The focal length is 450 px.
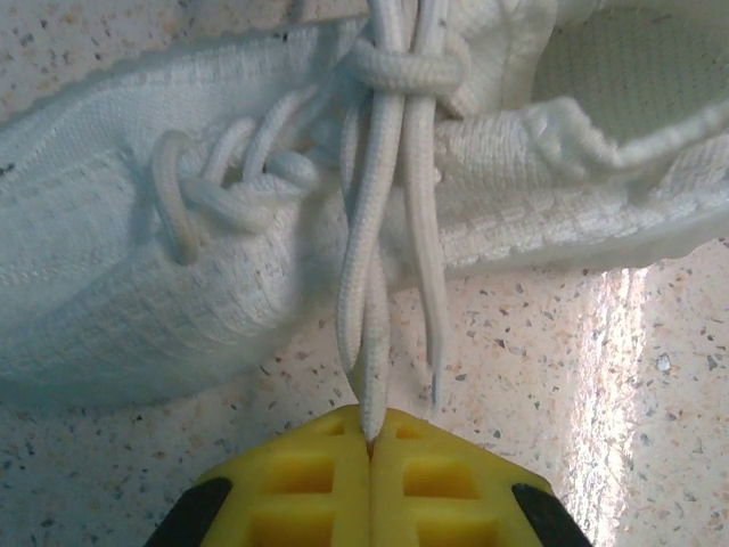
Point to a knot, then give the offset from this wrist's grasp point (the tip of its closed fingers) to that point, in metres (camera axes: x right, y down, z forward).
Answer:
[404, 68], offset (0.005, -0.063, -0.030)

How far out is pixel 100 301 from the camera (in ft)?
0.303

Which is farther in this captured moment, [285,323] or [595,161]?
[285,323]

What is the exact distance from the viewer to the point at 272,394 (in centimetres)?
13.1

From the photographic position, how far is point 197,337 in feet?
0.324

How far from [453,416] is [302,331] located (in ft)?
0.167

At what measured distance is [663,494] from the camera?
0.407 ft

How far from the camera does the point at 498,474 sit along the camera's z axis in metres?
0.066

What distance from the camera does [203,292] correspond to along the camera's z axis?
0.093 m

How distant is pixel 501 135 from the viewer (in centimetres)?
7.1

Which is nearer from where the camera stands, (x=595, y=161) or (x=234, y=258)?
(x=595, y=161)

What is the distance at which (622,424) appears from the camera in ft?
0.415

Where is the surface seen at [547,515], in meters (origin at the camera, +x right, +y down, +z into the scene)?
(0.024, 0.031, 0.057)

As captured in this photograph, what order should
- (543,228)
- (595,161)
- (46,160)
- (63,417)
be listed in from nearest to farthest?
1. (595,161)
2. (543,228)
3. (46,160)
4. (63,417)

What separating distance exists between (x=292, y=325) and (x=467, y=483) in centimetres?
5.3

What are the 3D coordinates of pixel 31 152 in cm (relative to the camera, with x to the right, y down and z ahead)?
(-8.5, -3.1, 11.1)

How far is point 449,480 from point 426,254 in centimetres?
3.8

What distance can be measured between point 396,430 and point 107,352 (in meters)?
0.067
